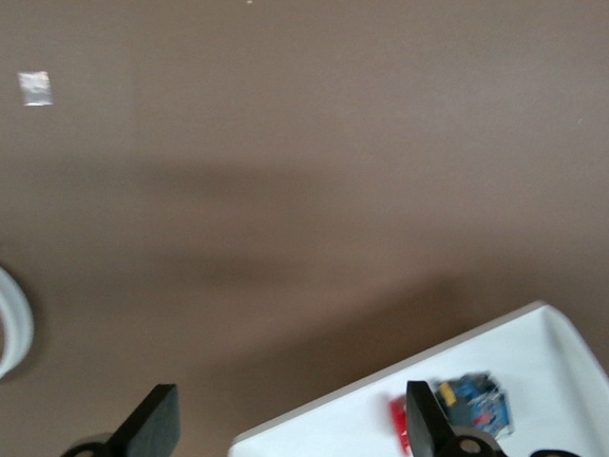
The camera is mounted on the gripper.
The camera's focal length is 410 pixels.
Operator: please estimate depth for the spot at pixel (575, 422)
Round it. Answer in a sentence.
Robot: I'd estimate 0.37 m.
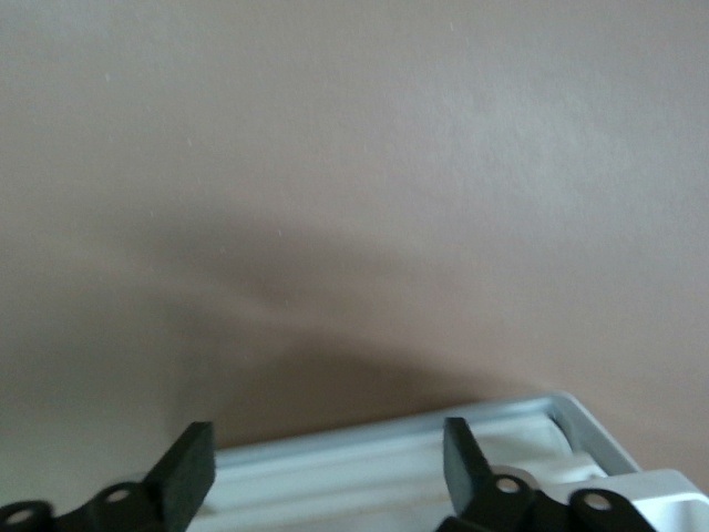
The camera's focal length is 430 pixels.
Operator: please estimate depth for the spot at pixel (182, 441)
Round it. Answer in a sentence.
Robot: I'd estimate 0.14 m.
